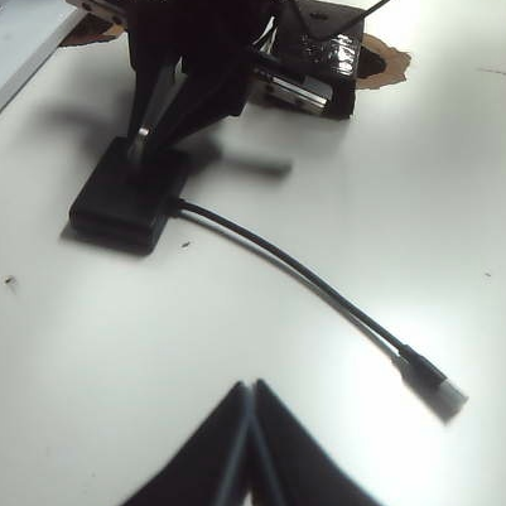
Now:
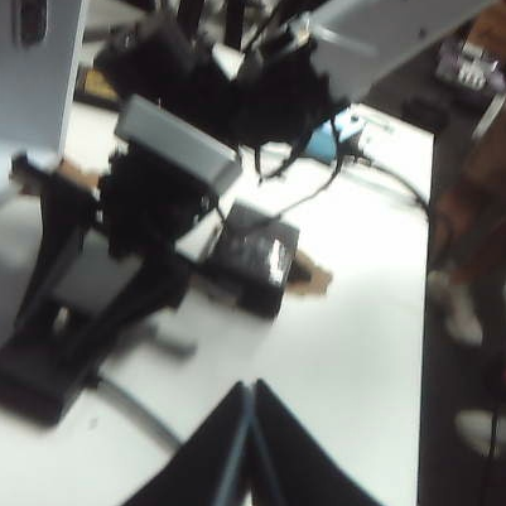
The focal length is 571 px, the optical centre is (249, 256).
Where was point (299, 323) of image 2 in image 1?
[379, 115]
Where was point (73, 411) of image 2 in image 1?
[164, 237]
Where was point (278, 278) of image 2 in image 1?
[346, 71]
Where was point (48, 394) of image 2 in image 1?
[136, 225]
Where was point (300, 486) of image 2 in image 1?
on the gripper
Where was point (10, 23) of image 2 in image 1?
out of view
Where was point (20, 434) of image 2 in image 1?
[121, 266]
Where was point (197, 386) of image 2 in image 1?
[280, 195]
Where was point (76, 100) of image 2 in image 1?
out of view
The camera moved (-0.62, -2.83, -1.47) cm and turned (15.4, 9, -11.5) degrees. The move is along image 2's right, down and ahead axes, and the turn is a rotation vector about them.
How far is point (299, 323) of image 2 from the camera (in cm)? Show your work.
Same point in image 1: (379, 115)
Lens distortion: small
With the camera's turn undone = (379, 115) rotated by (-15.4, -9, 11.5) degrees = (294, 290)
Parallax in y = 290 - 323 = -33 px
Pixels from centre = 290 - 256 = 34 px
Depth = (focal length · move down - pixels from centre · move ahead) / parallax = (571 · (-2.83) - 34 · (-1.47)) / (-33) = (-1615.93 - (-49.98)) / (-33) = -1565.95 / (-33) = 47.5 cm
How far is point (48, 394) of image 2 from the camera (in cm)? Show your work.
Same point in image 1: (136, 225)
Lens distortion: small
With the camera's turn undone = (136, 225) rotated by (-15.4, -9, 11.5) degrees = (29, 349)
Parallax in y = 349 - 394 = -45 px
Pixels from centre = 349 - 256 = 93 px
Depth = (focal length · move down - pixels from centre · move ahead) / parallax = (571 · (-2.83) - 93 · (-1.47)) / (-45) = (-1615.93 - (-136.71)) / (-45) = -1479.22 / (-45) = 32.9 cm
